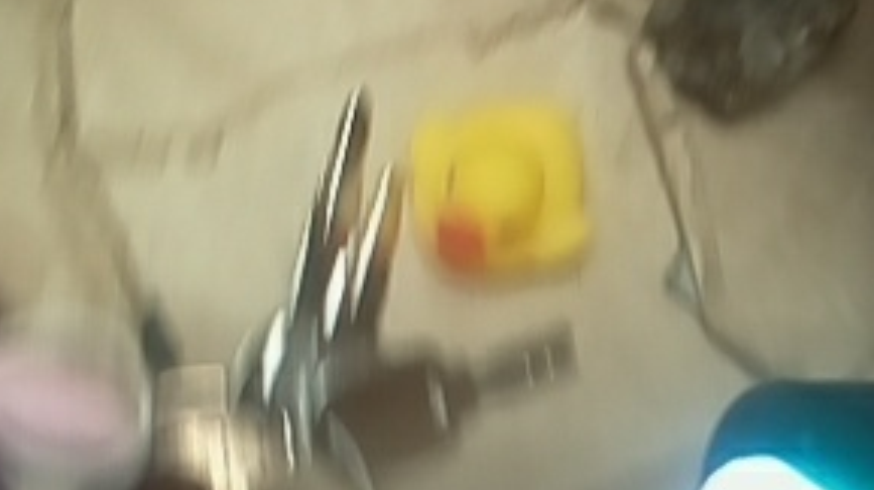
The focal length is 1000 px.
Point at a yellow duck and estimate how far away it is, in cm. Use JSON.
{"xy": [503, 189], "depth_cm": 16.9}
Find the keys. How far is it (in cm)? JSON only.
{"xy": [316, 349], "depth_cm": 18.6}
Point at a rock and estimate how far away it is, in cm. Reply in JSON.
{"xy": [754, 1], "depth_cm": 16.8}
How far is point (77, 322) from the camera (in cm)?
18.2
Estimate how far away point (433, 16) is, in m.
0.195
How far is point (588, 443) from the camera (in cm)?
18.1
